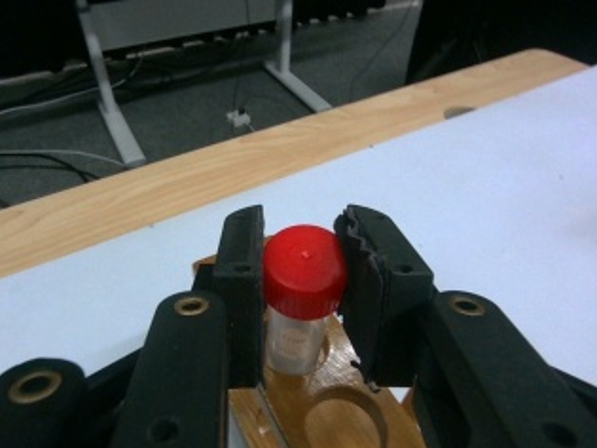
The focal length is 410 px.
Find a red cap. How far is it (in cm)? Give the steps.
Pixel: (302, 257)
Opposite edges: (305, 226), (305, 319)
Apparent size = 319 - 226 = 93 px
Physical size ≈ 2.2 cm
Distance from the camera = focal length * physical size / apparent size = 410 * 2.2 / 93 = 9.7 cm
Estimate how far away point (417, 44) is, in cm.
140.8
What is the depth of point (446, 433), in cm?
6.6
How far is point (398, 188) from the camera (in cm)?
32.0
